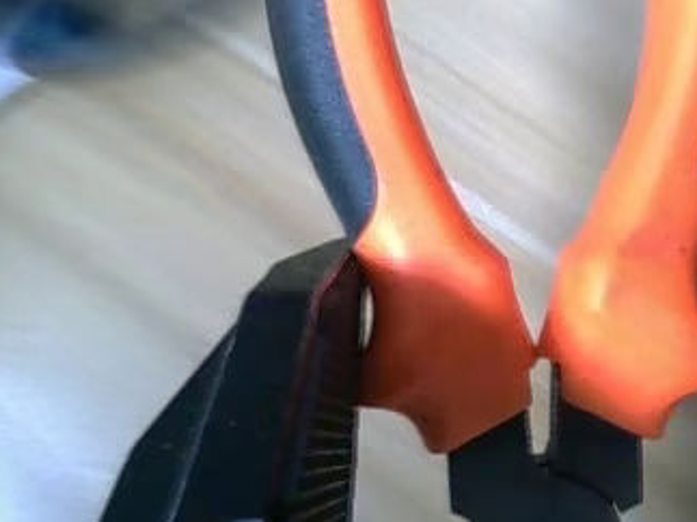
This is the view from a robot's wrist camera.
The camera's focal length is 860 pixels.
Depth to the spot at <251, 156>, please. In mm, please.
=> The depth is 158 millimetres.
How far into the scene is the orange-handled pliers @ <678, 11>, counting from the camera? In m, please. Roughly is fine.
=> 0.08 metres or so.
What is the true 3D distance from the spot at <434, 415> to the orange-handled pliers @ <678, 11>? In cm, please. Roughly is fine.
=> Estimated: 5 centimetres.
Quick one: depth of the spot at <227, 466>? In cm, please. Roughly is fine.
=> Its depth is about 7 centimetres.
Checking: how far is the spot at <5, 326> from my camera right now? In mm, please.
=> Close to 158 millimetres.
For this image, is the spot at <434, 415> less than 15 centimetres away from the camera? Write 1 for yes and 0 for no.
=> 1
